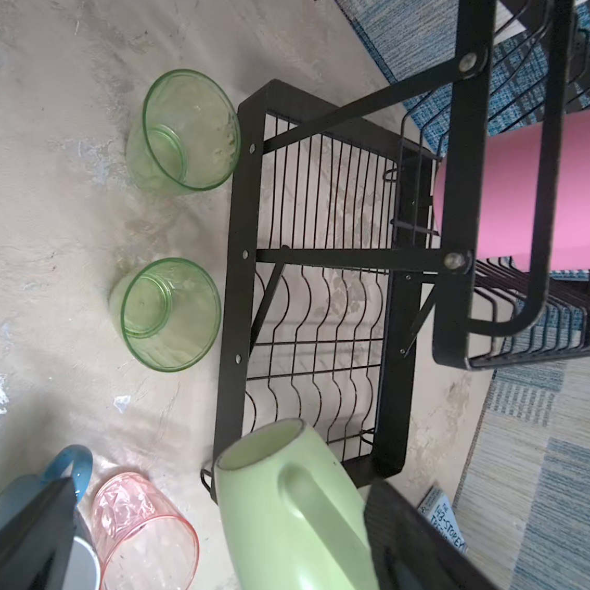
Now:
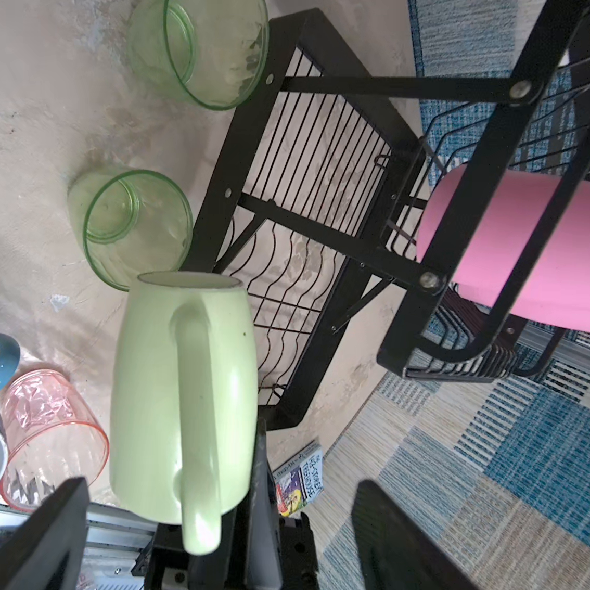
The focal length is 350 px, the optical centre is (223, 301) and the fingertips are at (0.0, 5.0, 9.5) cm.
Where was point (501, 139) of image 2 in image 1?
[470, 112]
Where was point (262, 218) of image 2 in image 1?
[281, 265]
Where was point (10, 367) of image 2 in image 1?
[85, 474]
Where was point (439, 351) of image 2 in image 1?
[494, 328]
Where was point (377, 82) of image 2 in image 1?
[342, 110]
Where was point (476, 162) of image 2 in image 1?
[454, 141]
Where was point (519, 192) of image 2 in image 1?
[509, 150]
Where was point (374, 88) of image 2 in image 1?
[342, 116]
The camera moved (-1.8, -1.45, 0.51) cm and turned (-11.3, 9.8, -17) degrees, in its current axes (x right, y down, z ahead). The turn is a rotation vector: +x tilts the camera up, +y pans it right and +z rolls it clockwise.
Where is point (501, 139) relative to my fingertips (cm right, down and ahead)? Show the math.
Same point in image 1: (470, 112)
Lens distortion: small, but non-square pixels can throw off triangulation
Depth by eye: about 17.8 cm
Right of the camera: about 14.3 cm
Down from the camera: about -7.8 cm
From the fingertips = (right, down, depth) - fingertips = (14.3, -7.8, 17.8) - (0.0, 5.0, 9.5) = (14.3, -12.8, 8.3) cm
Between the fingers? no
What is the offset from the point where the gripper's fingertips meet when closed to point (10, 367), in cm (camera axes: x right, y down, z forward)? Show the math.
Same point in image 1: (85, 474)
Lens distortion: small, but non-square pixels can throw off triangulation
Depth by eye: about 23.9 cm
Right of the camera: about -14.5 cm
Down from the camera: about 4.2 cm
From the fingertips = (right, down, depth) - fingertips = (-14.5, 4.2, 23.9) - (0.0, 5.0, 9.5) = (-14.5, -0.8, 14.4) cm
Between the fingers? no
